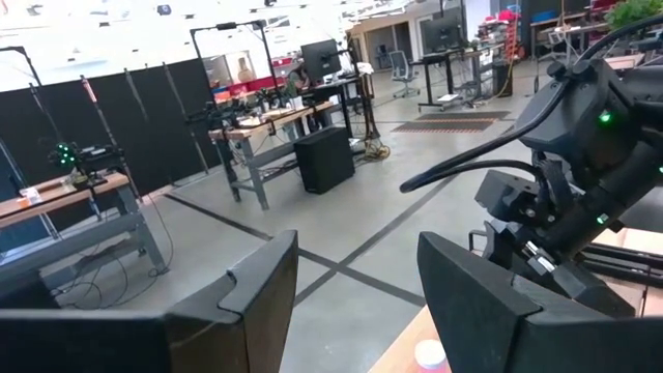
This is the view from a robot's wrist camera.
Measured along the approach axis, the fingertips are short of the pink-capped bottle seen at (429, 355) by 5.0 in.
The gripper is lined up with the pink-capped bottle seen at (429, 355) once it moves 2.9 in right and 7.1 in down.
